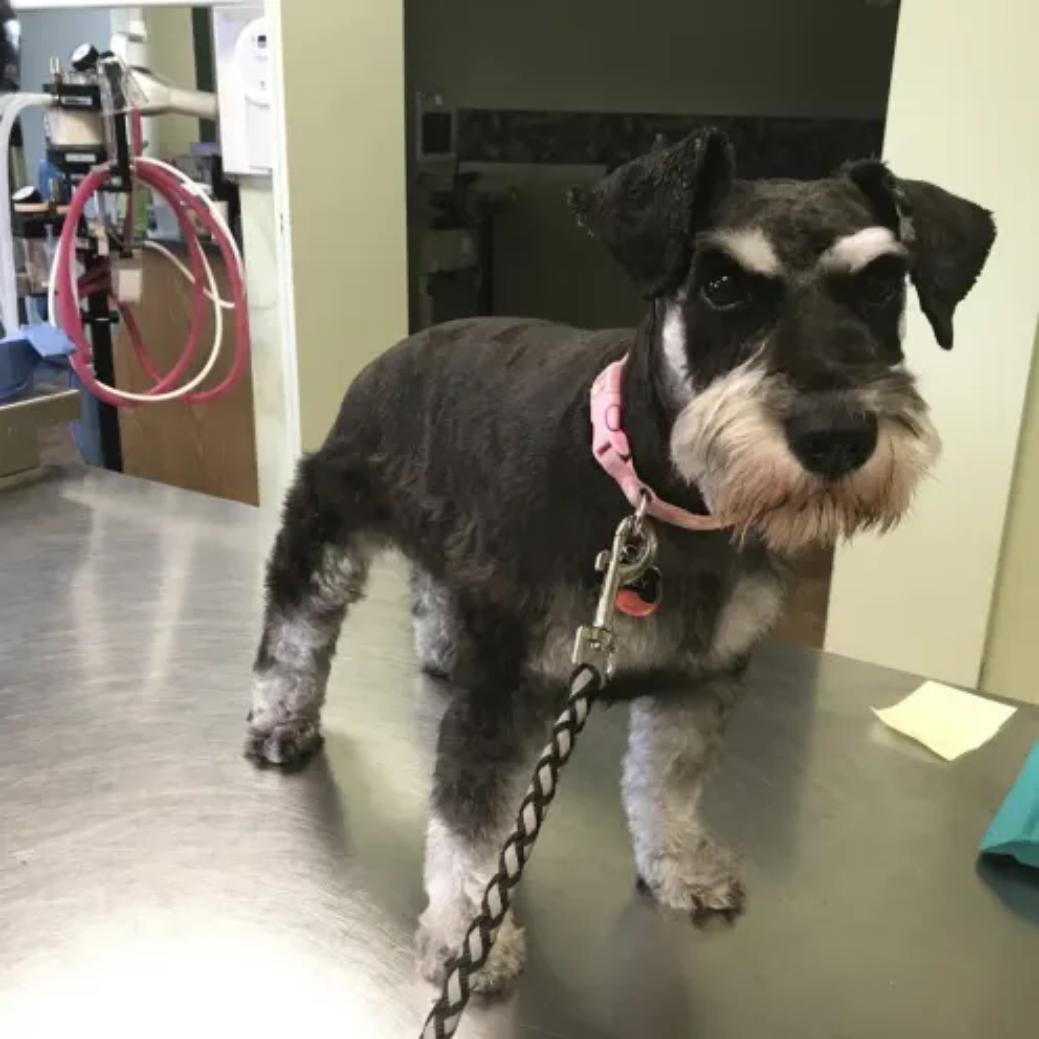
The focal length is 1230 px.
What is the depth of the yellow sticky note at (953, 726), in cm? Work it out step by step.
Edges: (873, 708), (985, 744)
True size ≈ 12.6 cm
Size in the image = √((985 − 873)² + (744 − 708)²) = 118 px
Distance = focal length × true size ÷ size in the image = 1230 × 12.6 ÷ 118 = 131.3 cm
